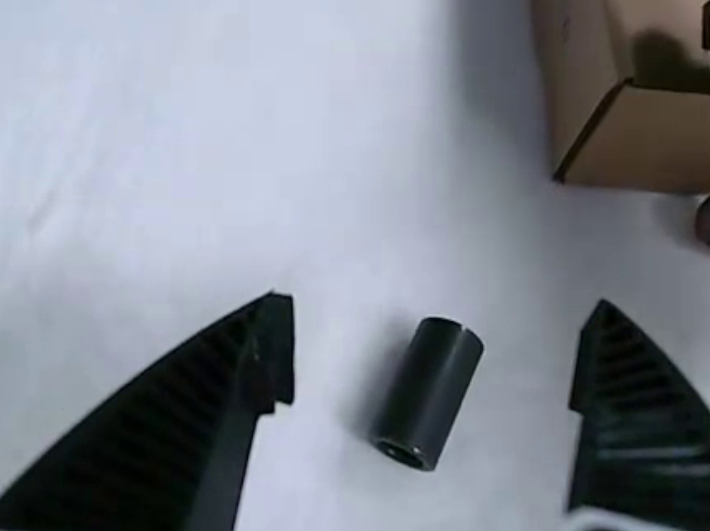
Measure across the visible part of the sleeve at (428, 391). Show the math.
Physical span ≈ 1.7 cm
Opposite edges: (396, 378), (461, 406)
Apparent span = sqrt((461 - 396)^2 + (406 - 378)^2) = 71 px
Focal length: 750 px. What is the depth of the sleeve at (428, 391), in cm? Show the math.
Distance from the camera = focal length * physical span / apparent span = 750 * 1.7 / 71 = 18.0 cm
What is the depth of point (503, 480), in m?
0.189
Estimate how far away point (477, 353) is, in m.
0.190
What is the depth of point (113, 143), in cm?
21.6
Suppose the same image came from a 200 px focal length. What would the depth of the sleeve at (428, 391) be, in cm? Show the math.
Distance from the camera = focal length * physical span / apparent span = 200 * 1.7 / 71 = 4.8 cm
